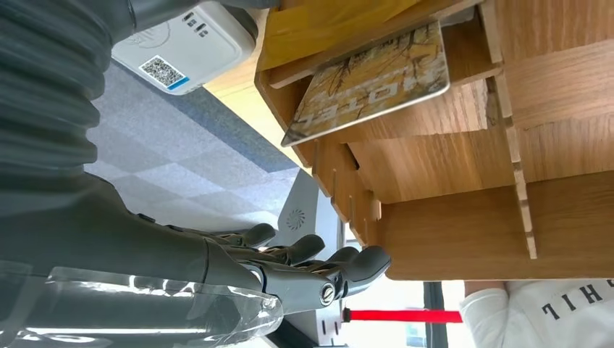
Which has the lower depth value, the patterned hotel key card @ [369, 80] or point [576, 63]?
(a) the patterned hotel key card @ [369, 80]
(b) point [576, 63]
Answer:
(a) the patterned hotel key card @ [369, 80]
From the camera, how far is point [408, 331]?
(a) 314.7 cm
(b) 193.3 cm
Answer:
(a) 314.7 cm
What's the distance from my viewpoint to point [400, 46]?
(a) 11.1 cm
(b) 6.1 cm
(c) 20.2 cm
Answer:
(a) 11.1 cm
Compare the depth of point [127, 179] and point [128, 51]; which is closer to the camera?
(a) point [127, 179]
(b) point [128, 51]
Answer:
(b) point [128, 51]
What's the camera's distance to point [298, 15]?
(a) 8.3 cm
(b) 15.1 cm
Answer:
(b) 15.1 cm
